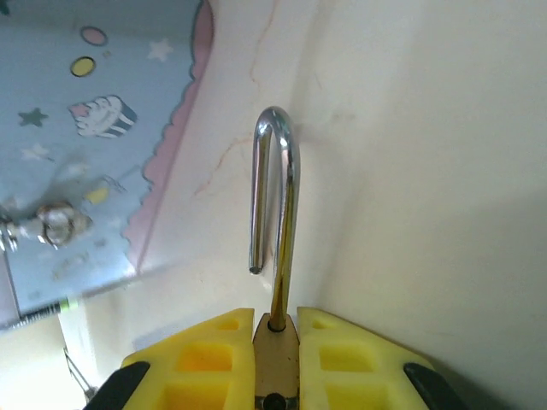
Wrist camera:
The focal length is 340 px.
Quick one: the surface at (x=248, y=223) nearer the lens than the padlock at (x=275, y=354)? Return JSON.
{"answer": false}

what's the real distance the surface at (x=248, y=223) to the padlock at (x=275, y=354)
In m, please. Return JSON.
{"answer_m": 0.041}

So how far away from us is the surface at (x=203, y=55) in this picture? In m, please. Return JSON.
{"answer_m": 0.104}

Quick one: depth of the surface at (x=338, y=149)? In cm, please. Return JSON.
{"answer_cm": 7.4}

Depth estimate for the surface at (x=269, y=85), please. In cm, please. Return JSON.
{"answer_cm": 8.6}

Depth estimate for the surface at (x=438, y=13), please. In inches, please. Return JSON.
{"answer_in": 2.1}

